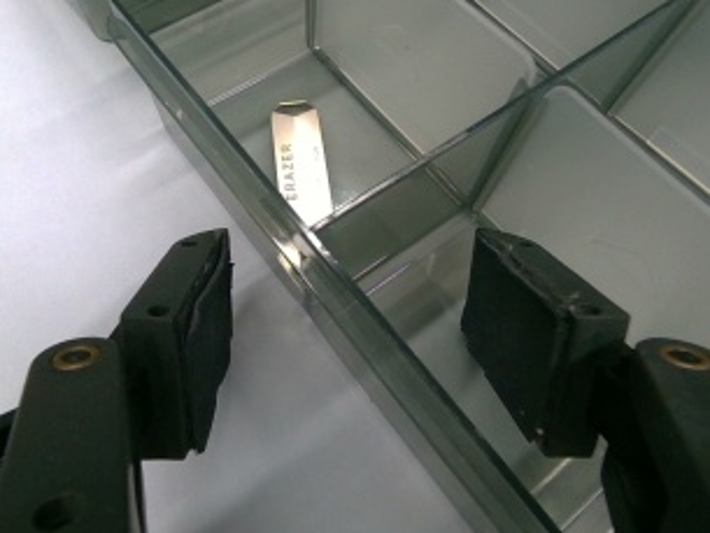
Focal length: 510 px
The camera's distance to point (226, 154) comes out to 3.1 inches.
Point (690, 408) lies at roughly 2.0 inches from the camera.
Comparing point (189, 254) and point (117, 296), the smaller distance from the camera belongs to point (189, 254).
Looking through the camera, point (543, 96) is about 3.4 inches away.
The segment joining point (50, 261) and point (166, 157) has a length of 1.5 inches.
The photo places point (50, 261) at a depth of 4.3 inches.
The camera sees point (166, 157) at a depth of 4.9 inches.
